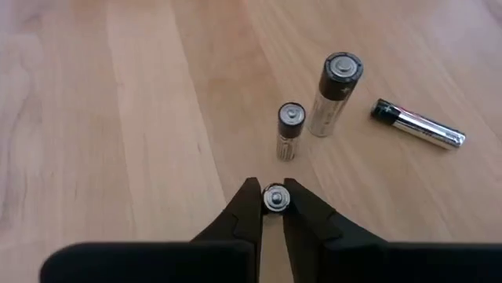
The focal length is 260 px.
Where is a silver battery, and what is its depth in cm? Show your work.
Position in the image: (391, 114)
Opposite edges: (372, 106), (462, 143)
Apparent size = √((462 - 372)² + (143 - 106)²) = 97 px
True size ≈ 4.6 cm
Depth = focal length × true size / apparent size = 260 × 4.6 / 97 = 12.3 cm
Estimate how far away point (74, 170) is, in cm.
14.0
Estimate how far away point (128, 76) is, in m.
0.160
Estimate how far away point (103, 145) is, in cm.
14.4
